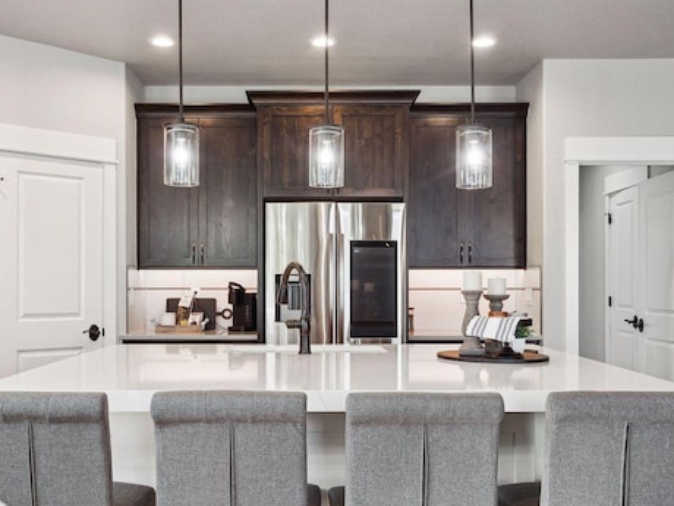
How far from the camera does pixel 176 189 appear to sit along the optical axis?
193 inches

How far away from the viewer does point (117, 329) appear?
4.48 meters

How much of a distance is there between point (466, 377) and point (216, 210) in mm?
3115

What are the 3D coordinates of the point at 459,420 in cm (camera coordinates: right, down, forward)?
(28, 39, 164)

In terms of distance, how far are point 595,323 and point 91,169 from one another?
460cm

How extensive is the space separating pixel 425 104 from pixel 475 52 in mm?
591

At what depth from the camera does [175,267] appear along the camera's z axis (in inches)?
194

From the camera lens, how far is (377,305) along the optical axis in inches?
183

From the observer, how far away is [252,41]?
4221mm

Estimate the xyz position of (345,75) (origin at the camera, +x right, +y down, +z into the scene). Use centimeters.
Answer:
(5, -124, 493)

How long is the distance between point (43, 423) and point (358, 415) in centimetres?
74

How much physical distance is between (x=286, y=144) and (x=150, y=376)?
115 inches

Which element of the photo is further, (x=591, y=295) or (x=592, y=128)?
(x=591, y=295)

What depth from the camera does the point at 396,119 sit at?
191 inches

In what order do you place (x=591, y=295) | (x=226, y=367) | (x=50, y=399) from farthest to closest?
(x=591, y=295), (x=226, y=367), (x=50, y=399)

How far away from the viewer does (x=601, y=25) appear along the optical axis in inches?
160

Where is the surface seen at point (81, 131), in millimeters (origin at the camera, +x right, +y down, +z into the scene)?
(-1627, -774, 4349)

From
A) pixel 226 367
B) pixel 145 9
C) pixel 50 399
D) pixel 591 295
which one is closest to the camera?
pixel 50 399

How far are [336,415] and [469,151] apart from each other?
116 cm

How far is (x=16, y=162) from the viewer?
4.03 m

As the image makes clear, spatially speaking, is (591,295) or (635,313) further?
(591,295)

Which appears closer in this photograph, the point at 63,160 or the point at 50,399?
the point at 50,399

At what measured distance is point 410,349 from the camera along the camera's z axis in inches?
122
